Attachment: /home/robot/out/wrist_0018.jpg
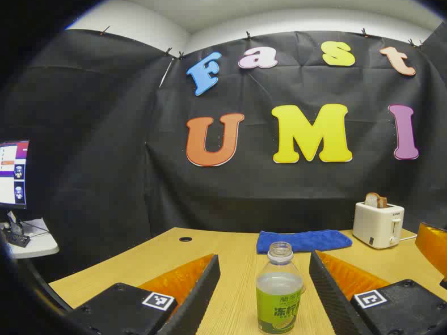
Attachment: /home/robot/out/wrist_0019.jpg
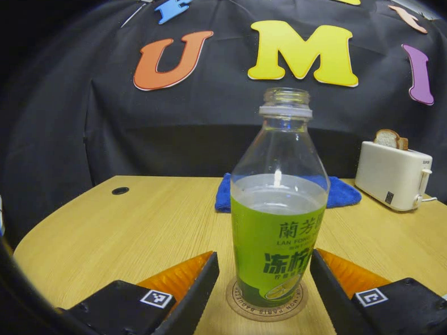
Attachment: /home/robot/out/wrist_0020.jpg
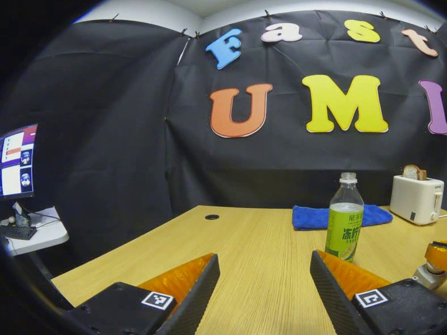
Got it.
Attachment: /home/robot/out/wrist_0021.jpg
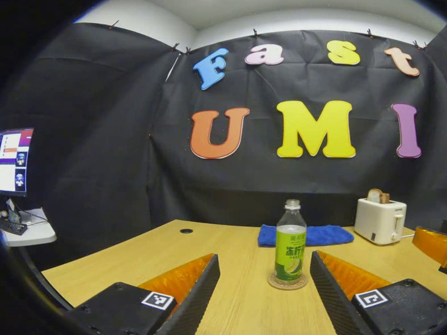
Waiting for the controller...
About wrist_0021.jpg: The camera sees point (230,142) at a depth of 0.779 metres.
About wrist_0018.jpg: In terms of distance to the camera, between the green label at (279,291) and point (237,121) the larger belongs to point (237,121).
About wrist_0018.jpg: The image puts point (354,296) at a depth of 0.049 metres.
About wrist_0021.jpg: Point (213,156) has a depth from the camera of 0.788 metres.
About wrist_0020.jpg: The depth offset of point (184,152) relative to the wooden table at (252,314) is 0.645 metres.
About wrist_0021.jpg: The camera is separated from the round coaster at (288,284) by 0.259 metres.
